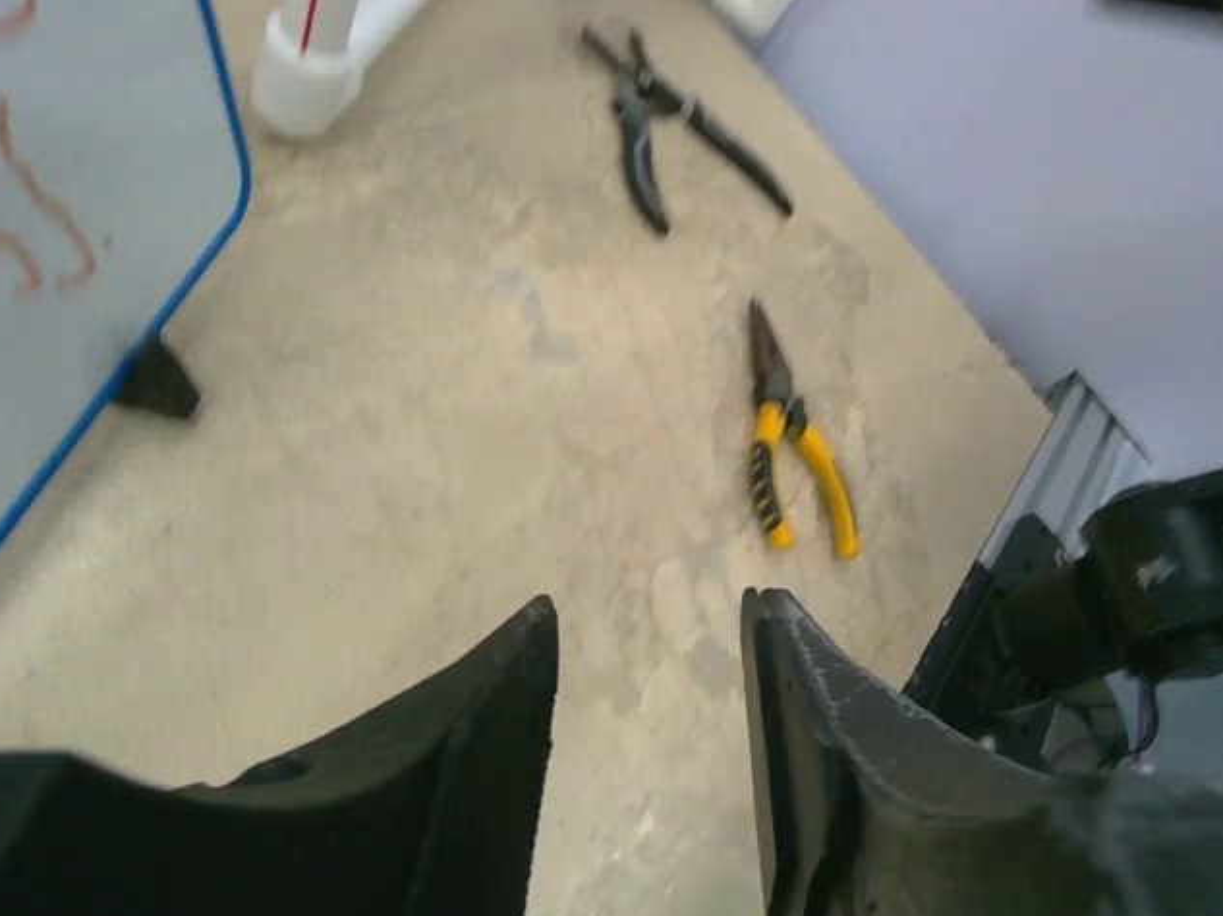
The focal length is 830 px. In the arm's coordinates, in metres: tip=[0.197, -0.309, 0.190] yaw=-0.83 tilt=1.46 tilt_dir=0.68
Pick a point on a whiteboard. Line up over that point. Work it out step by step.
Whiteboard: pixel (60, 145)
Spot straight below the gripper: (408, 804)
Error right in the picture ≈ -0.144 m
Error up in the picture ≈ 0.129 m
Picture right, in the arm's axes = (cos(yaw), sin(yaw)) = (cos(-0.83), sin(-0.83)) = (0.675, -0.738)
Picture up, in the arm's axes = (-sin(yaw), cos(yaw)) = (0.738, 0.675)
Move = error right × picture right + error up × picture up = -0.144 × (0.675, -0.738) + 0.129 × (0.738, 0.675) = (-0.002, 0.193) m
Goal = tip + move = (0.197, -0.309) + (-0.002, 0.193) = (0.195, -0.116) m
Distance to move = √((-0.002)² + 0.193²) = 0.193 m
Lined up to begin with (within 0.02 m)? 0.193 ≥ 0.02, so no
